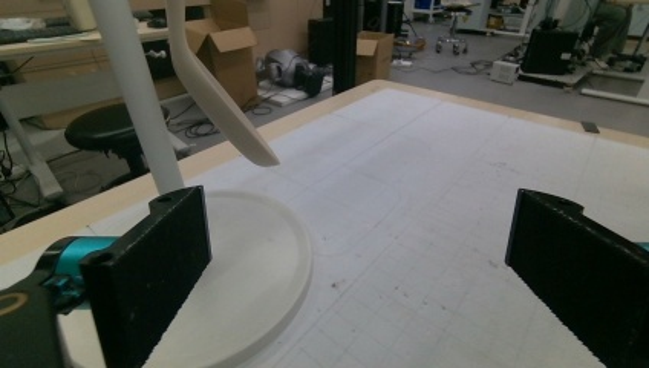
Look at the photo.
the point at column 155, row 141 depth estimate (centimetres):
22.0
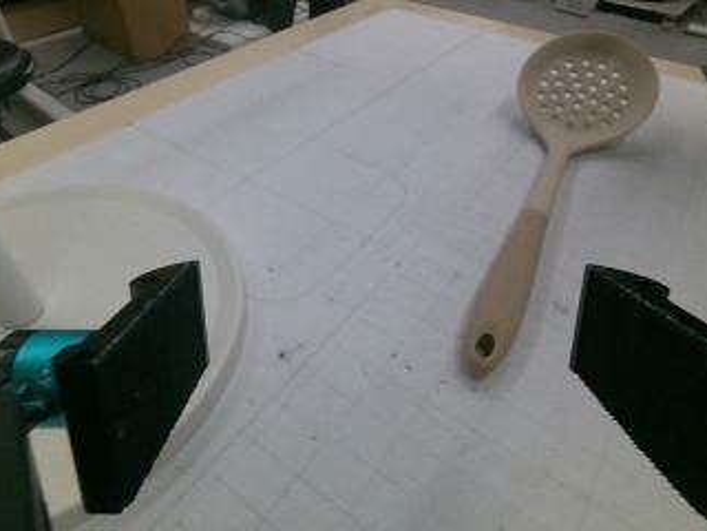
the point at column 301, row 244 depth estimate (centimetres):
28.3
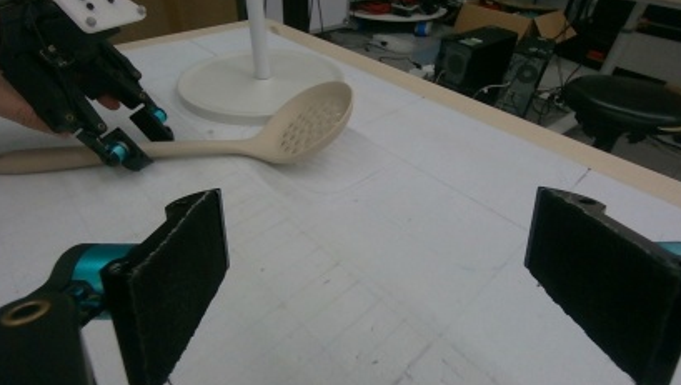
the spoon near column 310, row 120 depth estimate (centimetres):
35.2
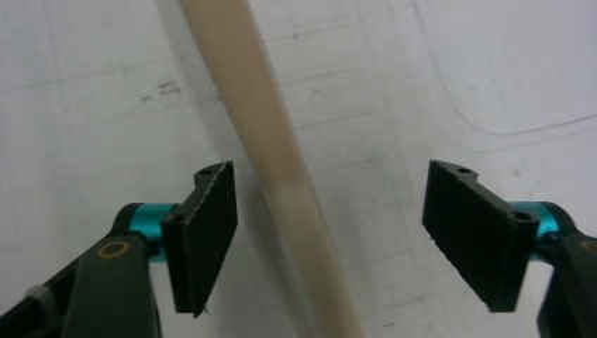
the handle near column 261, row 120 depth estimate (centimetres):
12.2
